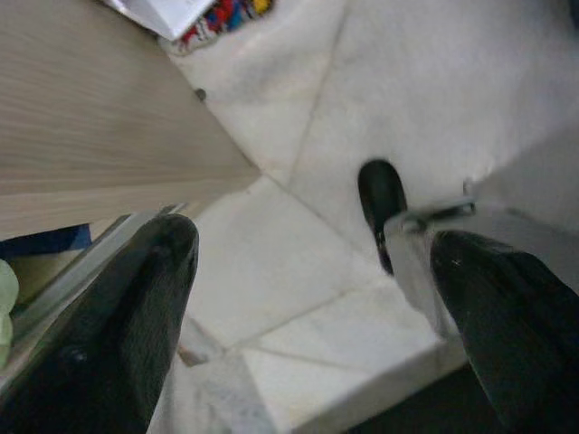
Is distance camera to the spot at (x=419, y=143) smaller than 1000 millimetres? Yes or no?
yes
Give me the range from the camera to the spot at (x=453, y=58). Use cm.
56.9 centimetres
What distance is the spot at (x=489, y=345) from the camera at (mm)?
76 millimetres
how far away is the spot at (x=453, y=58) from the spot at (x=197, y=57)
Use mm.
422 millimetres
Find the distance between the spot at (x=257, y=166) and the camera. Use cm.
64.4 centimetres
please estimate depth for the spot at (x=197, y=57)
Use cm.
62.3 centimetres
